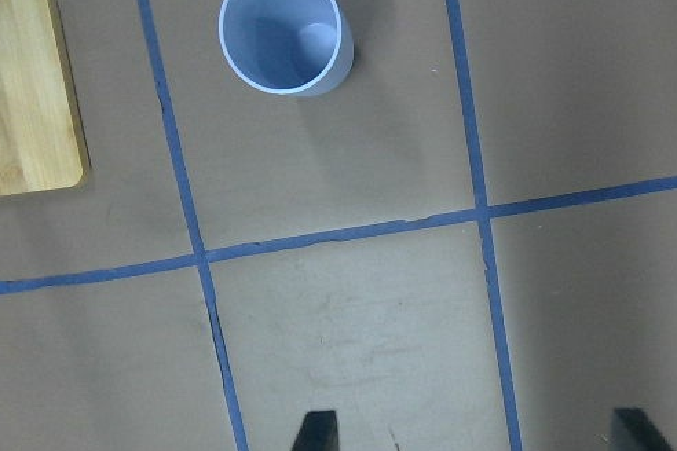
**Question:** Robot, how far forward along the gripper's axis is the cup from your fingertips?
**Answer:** Roughly 36.8 centimeters

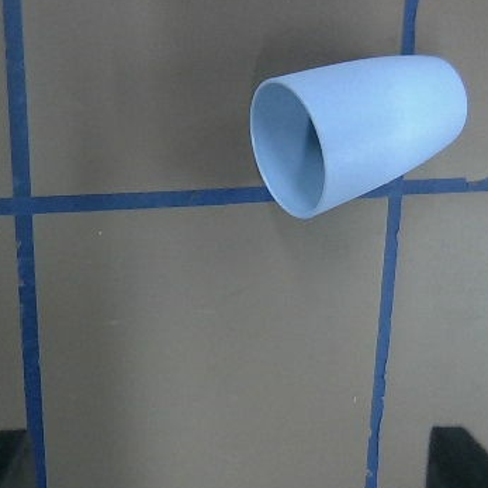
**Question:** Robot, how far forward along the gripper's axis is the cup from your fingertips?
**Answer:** Roughly 19.5 centimeters

